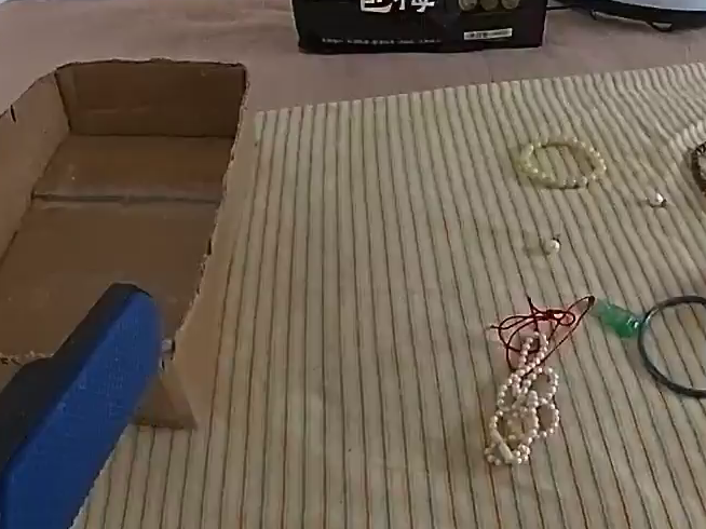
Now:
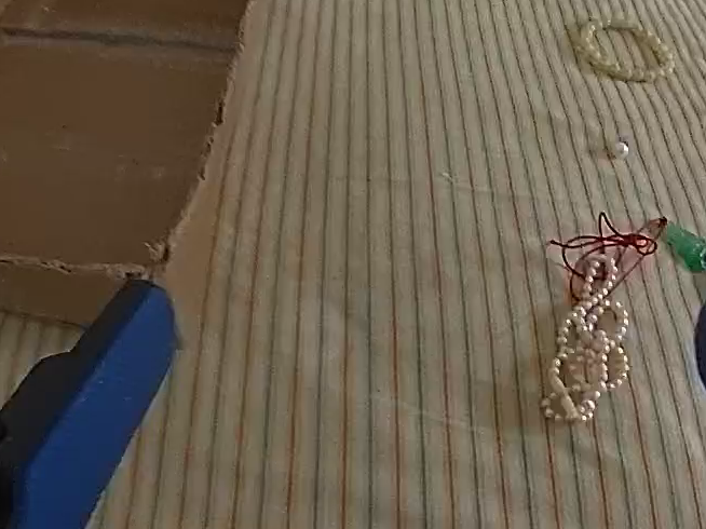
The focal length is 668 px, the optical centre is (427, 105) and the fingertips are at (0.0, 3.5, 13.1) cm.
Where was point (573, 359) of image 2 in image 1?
[509, 415]
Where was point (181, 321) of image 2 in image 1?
[193, 407]
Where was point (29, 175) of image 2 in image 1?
[69, 307]
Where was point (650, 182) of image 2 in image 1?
[581, 269]
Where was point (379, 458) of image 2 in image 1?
[352, 500]
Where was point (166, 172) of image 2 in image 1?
[177, 298]
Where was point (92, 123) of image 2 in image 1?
[116, 265]
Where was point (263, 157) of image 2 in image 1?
[255, 282]
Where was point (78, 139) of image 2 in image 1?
[106, 278]
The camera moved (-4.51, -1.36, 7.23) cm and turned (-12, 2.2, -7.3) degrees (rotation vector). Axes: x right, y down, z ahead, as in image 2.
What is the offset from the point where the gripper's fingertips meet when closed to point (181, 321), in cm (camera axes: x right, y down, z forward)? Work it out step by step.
Same point in image 1: (193, 407)
Lens distortion: too large to triangulate
Depth ≈ 21.7 cm
Right of the camera ≈ -8.7 cm
Down from the camera ≈ 7.7 cm
From the fingertips = (right, down, depth) - fingertips = (-8.7, 7.7, 21.7) - (0.0, 3.5, 13.1) = (-8.7, 4.2, 8.6) cm
Between the fingers? no
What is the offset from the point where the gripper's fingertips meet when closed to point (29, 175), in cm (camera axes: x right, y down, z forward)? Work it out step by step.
Same point in image 1: (69, 307)
Lens distortion: too large to triangulate
Depth ≈ 26.5 cm
Right of the camera ≈ -18.2 cm
Down from the camera ≈ 3.2 cm
From the fingertips = (right, down, depth) - fingertips = (-18.2, 3.2, 26.5) - (0.0, 3.5, 13.1) = (-18.2, -0.3, 13.4) cm
Between the fingers? no
